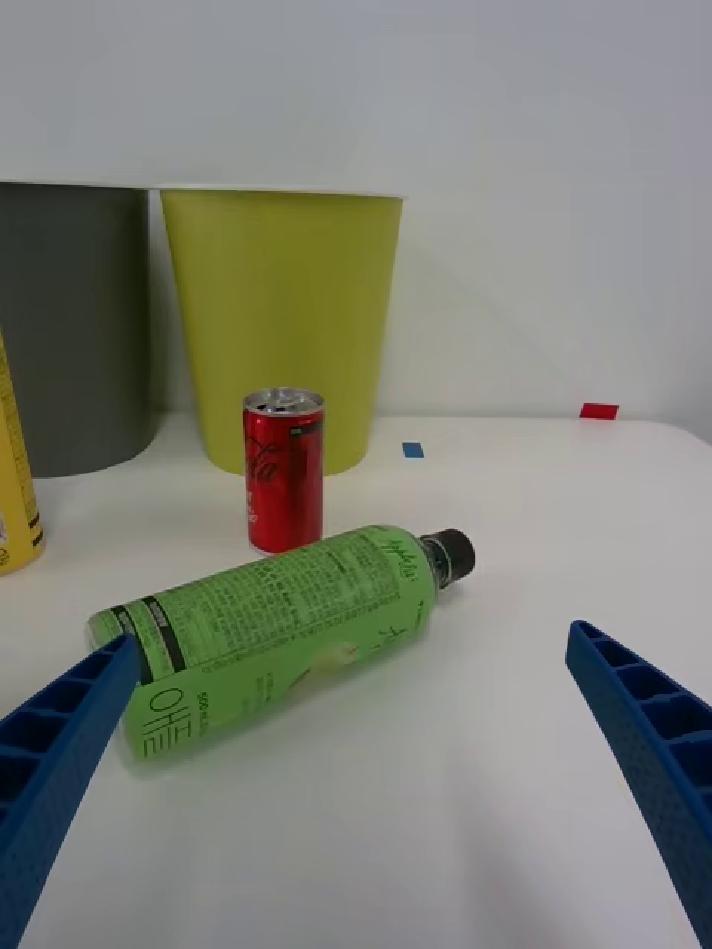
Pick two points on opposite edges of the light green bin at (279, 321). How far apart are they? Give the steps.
Physical size ≈ 16.7 cm
Edges: (182, 330), (382, 336)
Size in pixels = √((382 - 182)² + (336 - 330)²) = 200 px
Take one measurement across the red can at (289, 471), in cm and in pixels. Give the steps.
Physical size ≈ 5.0 cm
Edges: (245, 471), (322, 471)
Size in pixels = 322 - 245 = 77 px
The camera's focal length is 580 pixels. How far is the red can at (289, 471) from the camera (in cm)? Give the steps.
Depth = focal length · physical size / size in pixels = 580 · 5.0 / 77 = 37.7 cm
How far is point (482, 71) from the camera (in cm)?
52.7
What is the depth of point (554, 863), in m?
0.22
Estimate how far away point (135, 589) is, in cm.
35.5
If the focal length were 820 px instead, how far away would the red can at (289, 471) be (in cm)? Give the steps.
Depth = focal length · physical size / size in pixels = 820 · 5.0 / 77 = 53.2 cm
